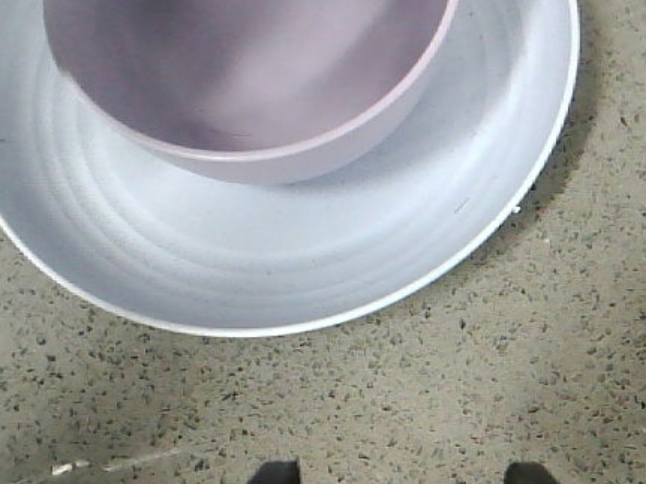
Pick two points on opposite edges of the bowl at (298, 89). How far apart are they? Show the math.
Physical size ≈ 10.1 cm
Edges: (78, 89), (423, 89)
Size in the image = 423 - 78 = 345 px
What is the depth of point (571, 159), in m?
0.272
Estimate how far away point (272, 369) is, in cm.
25.6
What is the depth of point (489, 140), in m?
0.265
